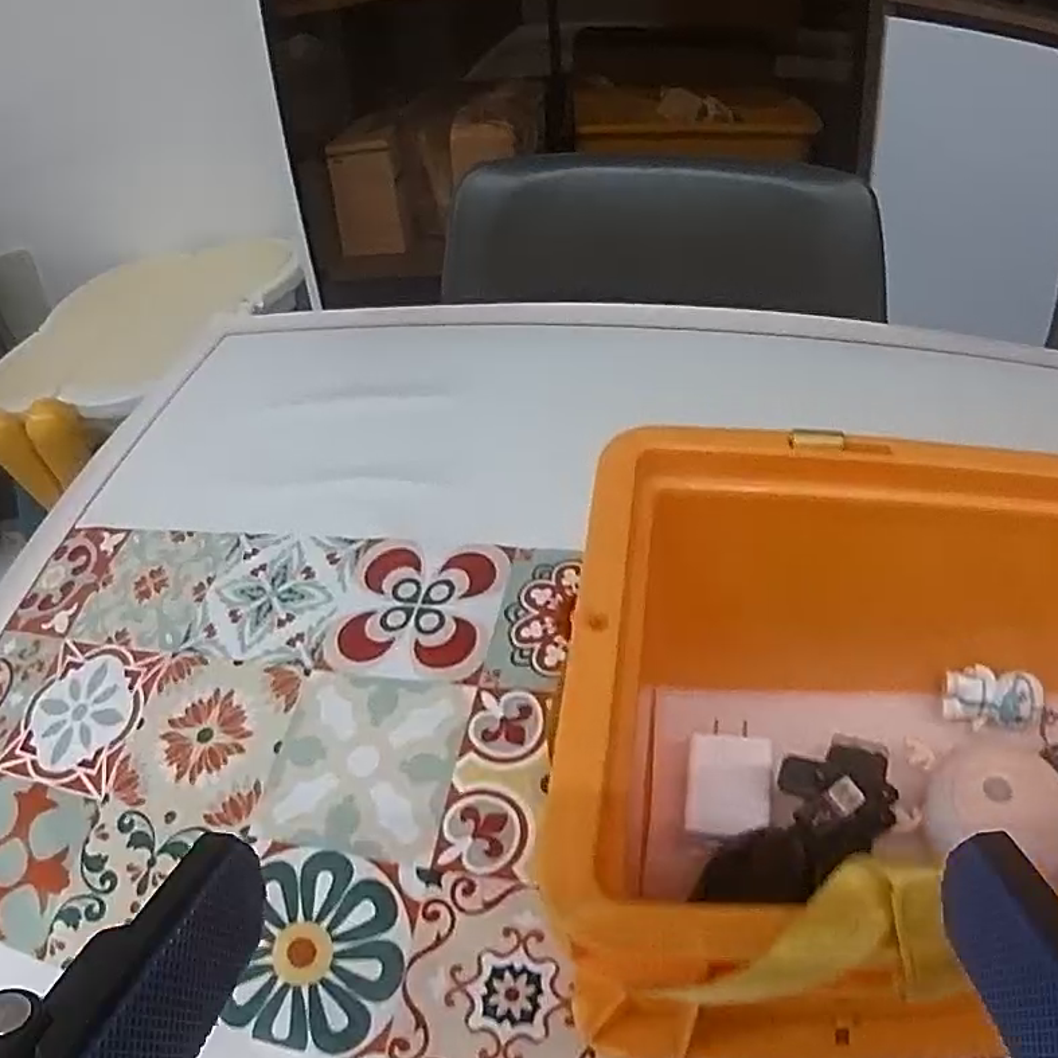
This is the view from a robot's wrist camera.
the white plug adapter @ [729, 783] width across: 3 cm
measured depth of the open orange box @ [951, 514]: 30 cm
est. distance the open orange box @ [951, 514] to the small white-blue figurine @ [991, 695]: 10 cm
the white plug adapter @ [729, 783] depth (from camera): 32 cm
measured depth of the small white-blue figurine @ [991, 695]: 35 cm
